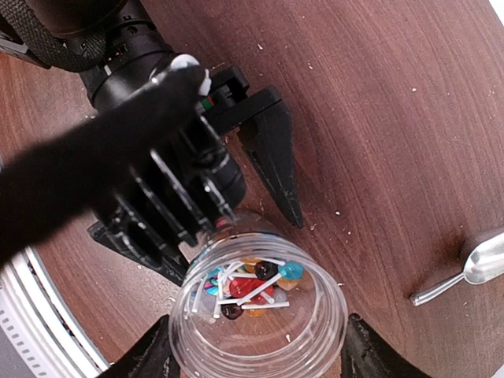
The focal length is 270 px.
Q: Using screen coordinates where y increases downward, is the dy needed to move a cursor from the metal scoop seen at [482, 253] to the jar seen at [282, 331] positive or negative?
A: positive
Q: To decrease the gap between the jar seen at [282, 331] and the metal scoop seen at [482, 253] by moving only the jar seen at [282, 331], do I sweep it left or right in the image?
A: right
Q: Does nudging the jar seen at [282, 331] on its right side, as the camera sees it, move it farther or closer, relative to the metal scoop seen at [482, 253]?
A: farther
